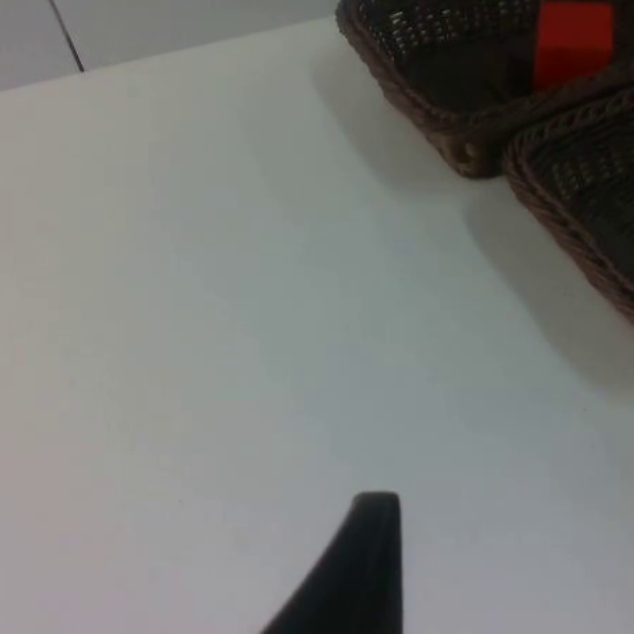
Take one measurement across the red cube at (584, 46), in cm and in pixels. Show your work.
Actual size ≈ 5.0 cm
Edges: (536, 46), (612, 46)
Size in pixels = 612 - 536 = 76 px
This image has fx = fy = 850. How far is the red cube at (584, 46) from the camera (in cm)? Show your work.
Depth = focal length · actual size / size in pixels = 850 · 5.0 / 76 = 55.9 cm
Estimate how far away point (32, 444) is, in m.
0.481
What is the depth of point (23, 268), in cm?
57.4
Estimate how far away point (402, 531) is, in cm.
43.0
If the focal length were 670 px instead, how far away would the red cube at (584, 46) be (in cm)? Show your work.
Depth = focal length · actual size / size in pixels = 670 · 5.0 / 76 = 44.1 cm
